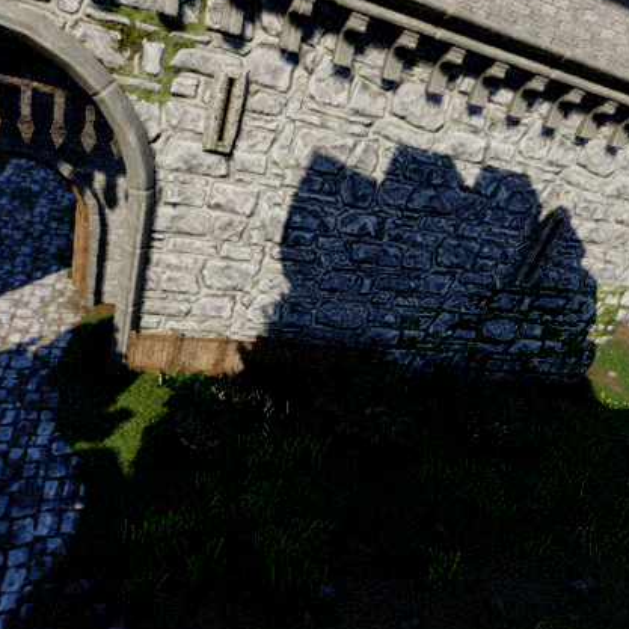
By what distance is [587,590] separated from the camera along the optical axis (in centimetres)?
924

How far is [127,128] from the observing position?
7.76 meters

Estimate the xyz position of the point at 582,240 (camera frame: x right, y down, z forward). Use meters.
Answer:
(6.96, -1.96, 12.72)

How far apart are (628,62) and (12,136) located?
1258 centimetres

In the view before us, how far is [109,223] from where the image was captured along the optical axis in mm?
11356

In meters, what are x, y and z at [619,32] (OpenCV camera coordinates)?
(5.76, -5.37, 9.08)

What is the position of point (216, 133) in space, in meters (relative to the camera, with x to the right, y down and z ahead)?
(-1.75, -3.22, 8.32)

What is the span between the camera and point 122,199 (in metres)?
11.1

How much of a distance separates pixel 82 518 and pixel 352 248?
23.7 feet

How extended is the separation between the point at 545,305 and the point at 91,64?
1245 cm

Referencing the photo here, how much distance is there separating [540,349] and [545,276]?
2781mm

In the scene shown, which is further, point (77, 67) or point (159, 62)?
point (159, 62)

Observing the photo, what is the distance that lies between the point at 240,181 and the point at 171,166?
1309 millimetres

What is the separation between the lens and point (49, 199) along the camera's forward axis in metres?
15.6

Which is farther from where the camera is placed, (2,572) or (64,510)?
(64,510)

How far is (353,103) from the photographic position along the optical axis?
350 inches

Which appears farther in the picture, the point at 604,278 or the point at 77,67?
the point at 604,278

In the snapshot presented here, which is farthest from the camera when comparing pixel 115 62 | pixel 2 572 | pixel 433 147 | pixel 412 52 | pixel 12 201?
pixel 12 201

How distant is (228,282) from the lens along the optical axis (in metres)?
10.3

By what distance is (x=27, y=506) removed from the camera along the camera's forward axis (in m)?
7.67

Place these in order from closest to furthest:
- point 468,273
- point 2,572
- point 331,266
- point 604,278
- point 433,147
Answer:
1. point 2,572
2. point 433,147
3. point 331,266
4. point 468,273
5. point 604,278

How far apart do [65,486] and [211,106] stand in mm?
6903

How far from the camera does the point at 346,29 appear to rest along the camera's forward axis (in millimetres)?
7822
